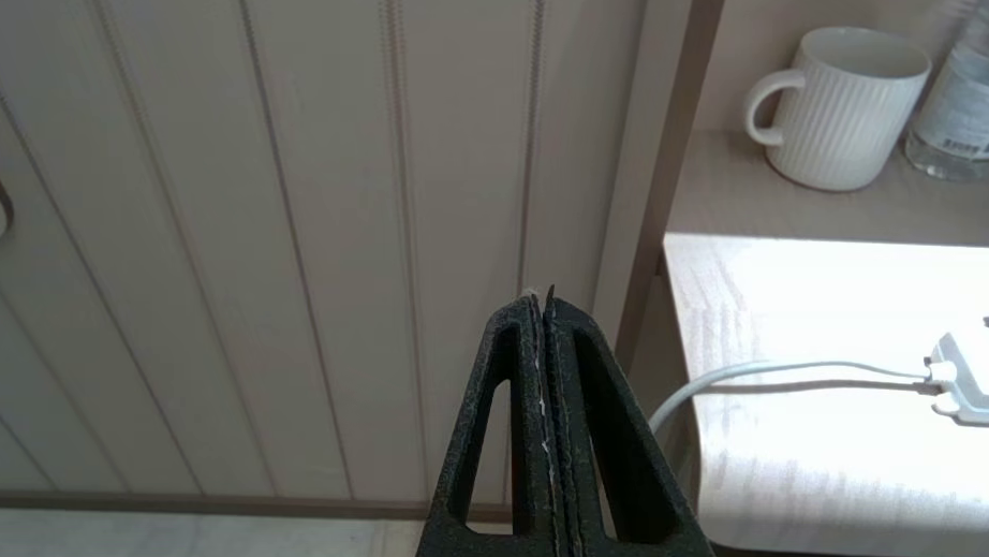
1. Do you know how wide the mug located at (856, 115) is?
10.8cm, roughly.
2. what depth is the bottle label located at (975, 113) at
57.1cm, roughly.
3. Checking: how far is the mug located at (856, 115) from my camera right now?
Close to 54.9cm.
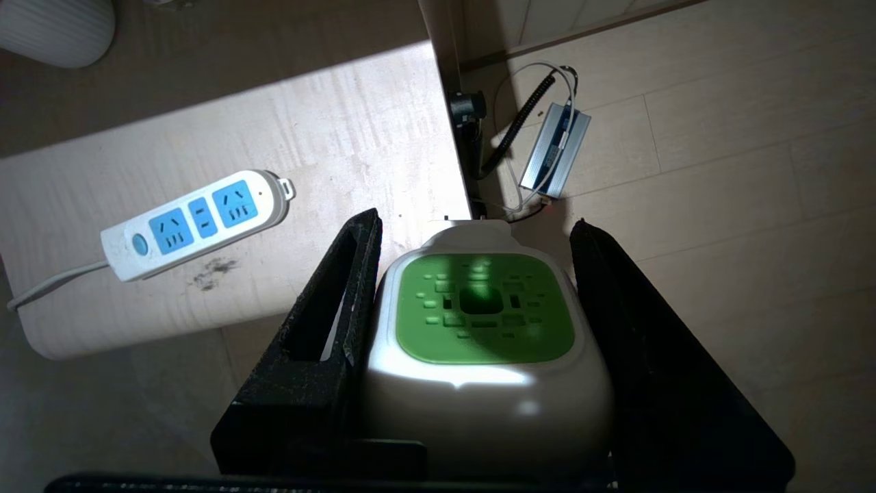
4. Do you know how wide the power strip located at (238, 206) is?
5.8cm, roughly.
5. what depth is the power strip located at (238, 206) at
41.4cm, roughly.
